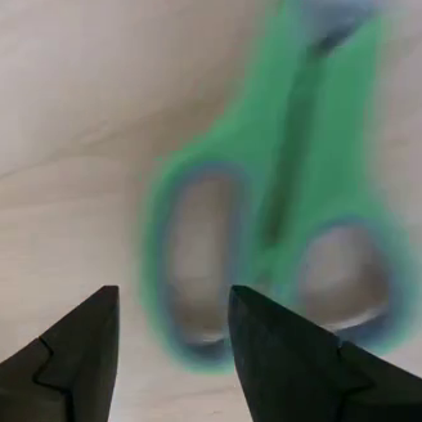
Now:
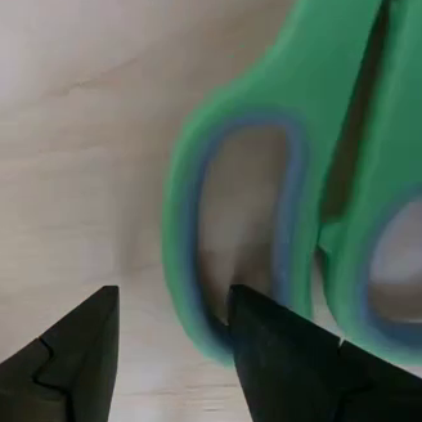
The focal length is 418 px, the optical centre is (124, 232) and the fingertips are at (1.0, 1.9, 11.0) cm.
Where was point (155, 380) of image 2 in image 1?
[134, 393]
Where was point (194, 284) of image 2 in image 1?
[165, 308]
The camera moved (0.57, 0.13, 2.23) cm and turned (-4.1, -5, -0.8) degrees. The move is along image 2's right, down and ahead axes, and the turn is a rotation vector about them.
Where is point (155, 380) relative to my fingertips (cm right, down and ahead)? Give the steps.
Match in image 1: (134, 393)
Lens distortion: small
With the camera's turn undone = (134, 393) rotated by (4.1, 5, 0.8) degrees = (168, 361)
Parallax in y = 361 − 380 = -19 px
Pixels from centre = 361 − 232 = 129 px
Depth = (focal length × move down − pixels from centre × move ahead) / parallax = (418 × 0.13 − 129 × 2.23) / (-19) = (54.34 − 287.67) / (-19) = -233.33 / (-19) = 12.3 cm
Right of the camera = (x − centre x) × depth / focal length = (155 − 124) × 12.3 / 418 = 0.9 cm
Down from the camera = (y − centre y) × depth / focal length = (380 − 232) × 12.3 / 418 = 4.4 cm
From the fingertips = (right, down, depth) − fingertips = (0.9, 4.4, 12.3) − (1.0, 1.9, 11.0) = (-0.1, 2.5, 1.3) cm
Is that point where the fingertips would close? no
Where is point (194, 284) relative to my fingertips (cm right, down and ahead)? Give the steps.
Match in image 1: (165, 308)
Lens distortion: small
With the camera's turn undone = (165, 308) rotated by (4.1, 5, 0.8) degrees = (201, 279)
Parallax in x = 201 − 194 = 7 px, too small to triangulate
Estimated depth ≈ 10.2 cm
Right of the camera = (x − centre x) × depth / focal length = (194 − 124) × 10.2 / 418 = 1.7 cm
Down from the camera = (y − centre y) × depth / focal length = (284 − 232) × 10.2 / 418 = 1.3 cm
From the fingertips = (right, down, depth) − fingertips = (1.7, 1.3, 10.2) − (1.0, 1.9, 11.0) = (0.7, -0.6, -0.8) cm
Is that point where the fingertips would close? yes
